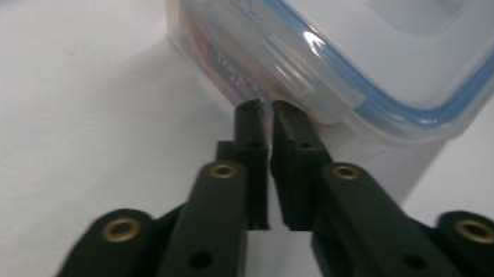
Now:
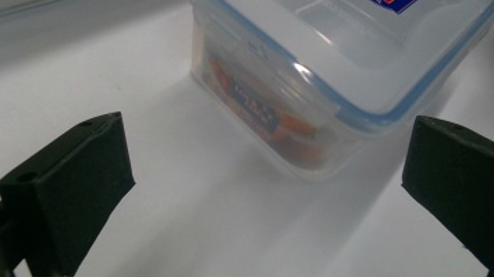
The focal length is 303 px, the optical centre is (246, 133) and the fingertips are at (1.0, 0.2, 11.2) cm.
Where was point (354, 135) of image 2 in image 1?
[378, 138]
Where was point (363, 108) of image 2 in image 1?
[399, 99]
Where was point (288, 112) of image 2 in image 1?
[285, 96]
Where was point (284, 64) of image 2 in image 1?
[280, 25]
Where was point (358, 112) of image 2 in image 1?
[391, 104]
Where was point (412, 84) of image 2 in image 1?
[473, 64]
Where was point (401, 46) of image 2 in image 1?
[457, 6]
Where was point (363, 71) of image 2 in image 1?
[403, 39]
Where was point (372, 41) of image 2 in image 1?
out of view
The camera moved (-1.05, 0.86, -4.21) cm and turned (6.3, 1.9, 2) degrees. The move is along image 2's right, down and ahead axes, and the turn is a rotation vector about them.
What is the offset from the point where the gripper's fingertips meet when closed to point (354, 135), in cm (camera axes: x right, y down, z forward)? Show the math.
Same point in image 1: (378, 138)
Lens distortion: small
Without the rotation = (378, 138) rotated by (-6.3, -1.9, -2) degrees = (368, 167)
Disparity in y = 167 - 135 = 32 px
Pixels from centre = 167 - 133 = 34 px
Depth = (focal length · move down - pixels from centre · move ahead) / disparity = (303 · 0.86 - 34 · (-4.21)) / 32 = (260.58 - (-143.14)) / 32 = 403.72 / 32 = 12.6 cm
Right of the camera = (x - centre x) · depth / focal length = (354 - 246) · 12.6 / 303 = 4.5 cm
Down from the camera = (y - centre y) · depth / focal length = (135 - 133) · 12.6 / 303 = 0.1 cm
From the fingertips = (right, down, depth) - fingertips = (4.5, 0.1, 12.6) - (1.0, 0.2, 11.2) = (3.5, -0.1, 1.4) cm
Between the fingers? maybe
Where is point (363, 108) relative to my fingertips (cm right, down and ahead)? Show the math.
Same point in image 1: (399, 99)
Lens distortion: small
Without the rotation = (399, 99) rotated by (-6.3, -1.9, -2) degrees = (385, 128)
Disparity in x = 385 - 363 = 22 px
Pixels from centre = 385 - 246 = 139 px
Depth = (focal length · move right - pixels from centre · move ahead) / disparity = (303 · (-1.05) - 139 · (-4.21)) / 22 = (-318.15 - (-585.19)) / 22 = 267.04 / 22 = 12.1 cm
Right of the camera = (x - centre x) · depth / focal length = (363 - 246) · 12.1 / 303 = 4.7 cm
Down from the camera = (y - centre y) · depth / focal length = (108 - 133) · 12.1 / 303 = -1.0 cm
From the fingertips = (right, down, depth) - fingertips = (4.7, -1.0, 12.1) - (1.0, 0.2, 11.2) = (3.7, -1.2, 0.9) cm
Between the fingers? maybe
